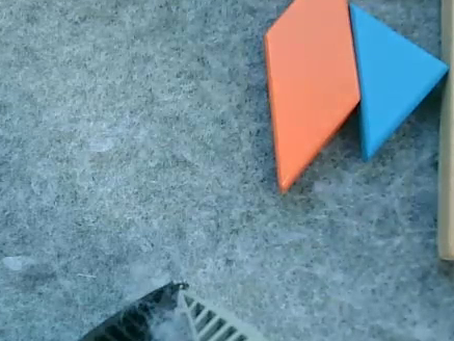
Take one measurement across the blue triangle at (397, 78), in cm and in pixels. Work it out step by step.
Actual span ≈ 2.3 cm
Edge pixels: (360, 82), (445, 75)
Span in the image = √((445 − 360)² + (82 − 75)²) = 85 px
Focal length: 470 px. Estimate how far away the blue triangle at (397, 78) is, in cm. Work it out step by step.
Distance = focal length × actual span / span in the image = 470 × 2.3 / 85 = 12.7 cm
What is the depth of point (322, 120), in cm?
13.2
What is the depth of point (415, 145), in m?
0.137
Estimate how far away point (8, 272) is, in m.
0.151
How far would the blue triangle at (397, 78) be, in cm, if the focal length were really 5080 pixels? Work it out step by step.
Distance = focal length × actual span / span in the image = 5080 × 2.3 / 85 = 137.5 cm
